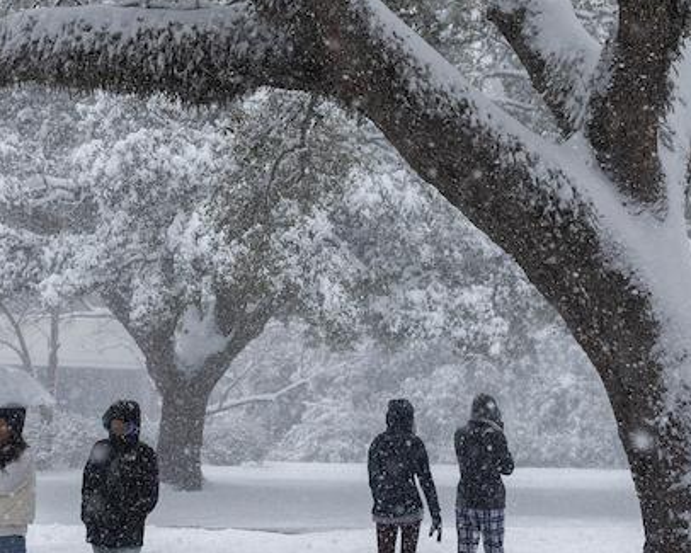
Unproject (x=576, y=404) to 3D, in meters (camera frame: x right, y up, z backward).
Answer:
(7.43, -4.09, -49.69)

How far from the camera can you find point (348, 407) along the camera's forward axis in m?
52.9

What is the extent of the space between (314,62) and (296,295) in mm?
17129

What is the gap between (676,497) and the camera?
9380 mm

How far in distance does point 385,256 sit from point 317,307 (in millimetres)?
2834

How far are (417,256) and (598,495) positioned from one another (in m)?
7.20

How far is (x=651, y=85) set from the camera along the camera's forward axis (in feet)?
30.8

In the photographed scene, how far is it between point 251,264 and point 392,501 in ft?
33.6

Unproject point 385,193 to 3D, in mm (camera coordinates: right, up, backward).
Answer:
(682, 1421, -26134)

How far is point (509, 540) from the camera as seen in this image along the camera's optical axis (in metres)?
20.7

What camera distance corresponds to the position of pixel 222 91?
10.0m

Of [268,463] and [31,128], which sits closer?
[31,128]

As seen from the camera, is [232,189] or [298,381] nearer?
[232,189]

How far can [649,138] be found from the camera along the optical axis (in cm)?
962

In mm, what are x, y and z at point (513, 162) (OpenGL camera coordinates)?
(1038, 704, -9443)

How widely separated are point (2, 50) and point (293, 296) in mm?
16879

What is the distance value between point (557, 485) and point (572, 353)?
1103 centimetres

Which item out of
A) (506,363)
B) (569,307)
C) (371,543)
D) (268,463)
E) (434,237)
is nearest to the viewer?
(569,307)

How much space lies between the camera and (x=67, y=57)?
9.92m

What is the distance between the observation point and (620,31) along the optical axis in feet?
30.3

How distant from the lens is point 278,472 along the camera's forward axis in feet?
137

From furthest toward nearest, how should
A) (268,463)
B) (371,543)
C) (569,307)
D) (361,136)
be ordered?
1. (268,463)
2. (361,136)
3. (371,543)
4. (569,307)

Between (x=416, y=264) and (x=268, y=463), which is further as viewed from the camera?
(x=268, y=463)
